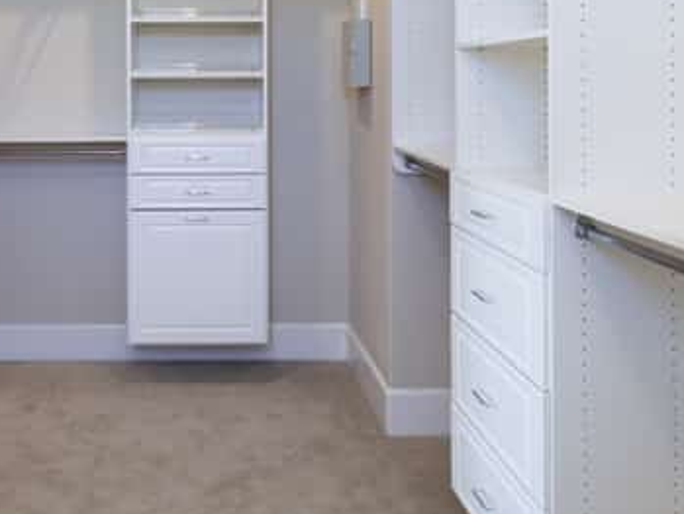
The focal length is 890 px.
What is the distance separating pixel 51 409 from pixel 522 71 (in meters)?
2.34

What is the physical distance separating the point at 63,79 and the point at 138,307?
1.19 m

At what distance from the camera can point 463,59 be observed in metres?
2.61

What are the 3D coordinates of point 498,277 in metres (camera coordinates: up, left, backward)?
(-0.04, -0.36, -2.23)

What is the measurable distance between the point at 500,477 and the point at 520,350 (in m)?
0.34

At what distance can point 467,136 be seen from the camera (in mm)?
2638

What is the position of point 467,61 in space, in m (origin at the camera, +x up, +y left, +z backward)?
(0.56, -0.35, -2.60)

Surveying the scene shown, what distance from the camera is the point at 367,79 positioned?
12.6 feet

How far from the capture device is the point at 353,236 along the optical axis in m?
4.42

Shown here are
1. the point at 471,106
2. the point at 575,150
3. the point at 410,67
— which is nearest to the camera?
the point at 575,150

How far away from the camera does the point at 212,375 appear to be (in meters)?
4.23

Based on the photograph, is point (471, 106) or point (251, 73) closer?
point (471, 106)

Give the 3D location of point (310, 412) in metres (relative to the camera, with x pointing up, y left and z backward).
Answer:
(-0.63, 0.14, -3.81)

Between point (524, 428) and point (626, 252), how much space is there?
18.2 inches

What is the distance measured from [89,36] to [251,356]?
5.76ft

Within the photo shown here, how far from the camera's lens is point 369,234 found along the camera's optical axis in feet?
13.1

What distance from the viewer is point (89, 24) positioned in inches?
163

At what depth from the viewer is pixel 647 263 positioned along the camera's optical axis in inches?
77.5

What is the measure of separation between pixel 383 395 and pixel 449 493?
64cm

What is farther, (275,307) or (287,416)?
(275,307)

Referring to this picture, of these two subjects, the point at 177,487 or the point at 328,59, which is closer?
the point at 177,487

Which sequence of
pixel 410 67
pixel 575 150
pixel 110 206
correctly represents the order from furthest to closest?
pixel 110 206
pixel 410 67
pixel 575 150

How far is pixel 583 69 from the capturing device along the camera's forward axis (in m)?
1.89
